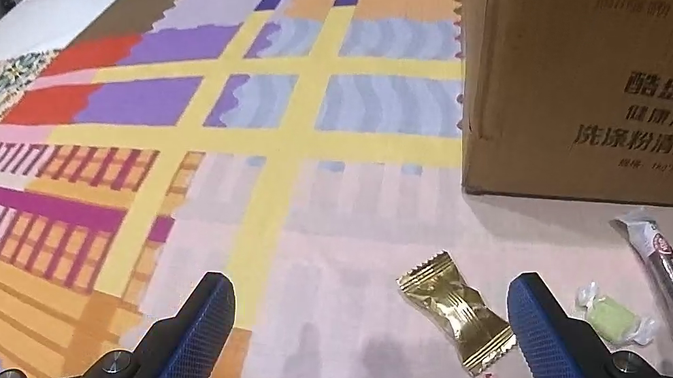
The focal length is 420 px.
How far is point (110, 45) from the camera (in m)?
0.409
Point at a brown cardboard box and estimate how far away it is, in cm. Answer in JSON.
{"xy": [646, 53], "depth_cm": 14.0}
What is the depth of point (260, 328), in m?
0.189
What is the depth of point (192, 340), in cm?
8.4
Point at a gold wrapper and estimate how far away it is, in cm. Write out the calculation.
Location: (434, 286)
Edges: (439, 326), (479, 293)
Span in pixels = √((479 − 439)² + (326 − 293)²) = 52 px
True span ≈ 2.4 cm
Distance from the camera = focal length × true span ÷ span in pixels = 420 × 2.4 ÷ 52 = 19.4 cm
